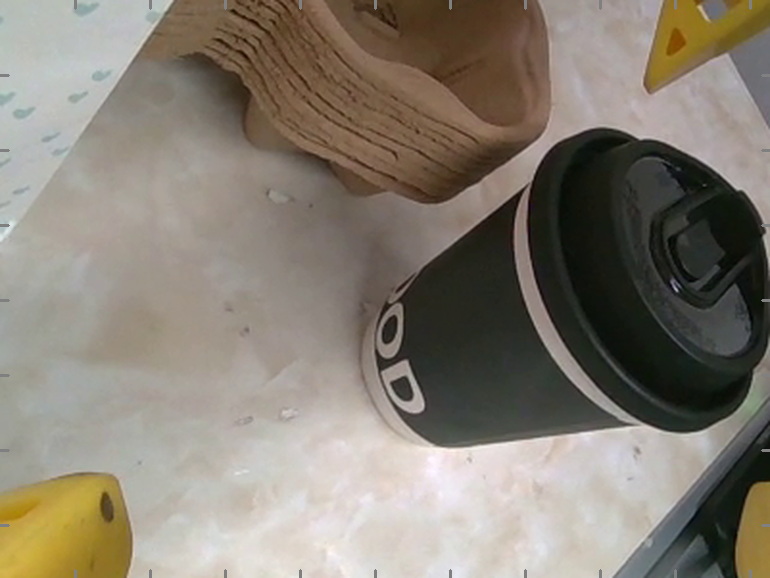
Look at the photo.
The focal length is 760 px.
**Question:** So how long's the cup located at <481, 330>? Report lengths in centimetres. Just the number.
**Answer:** 12.3

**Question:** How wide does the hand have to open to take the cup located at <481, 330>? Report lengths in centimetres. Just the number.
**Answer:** 8.2

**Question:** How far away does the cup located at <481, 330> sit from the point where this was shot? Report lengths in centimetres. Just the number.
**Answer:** 21.7

